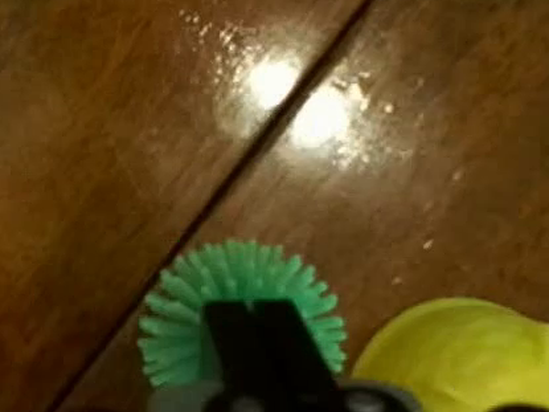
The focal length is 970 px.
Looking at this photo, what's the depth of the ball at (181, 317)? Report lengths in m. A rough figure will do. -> 0.18 meters
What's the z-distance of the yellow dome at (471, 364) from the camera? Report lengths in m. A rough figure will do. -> 0.21 meters
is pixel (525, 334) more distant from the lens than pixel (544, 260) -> no
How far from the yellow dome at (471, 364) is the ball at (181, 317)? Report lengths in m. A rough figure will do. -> 0.07 meters
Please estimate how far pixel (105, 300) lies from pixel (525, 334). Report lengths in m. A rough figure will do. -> 0.09 meters
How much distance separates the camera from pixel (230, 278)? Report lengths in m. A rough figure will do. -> 0.18 meters
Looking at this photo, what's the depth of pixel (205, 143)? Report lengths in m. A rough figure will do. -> 0.23 meters
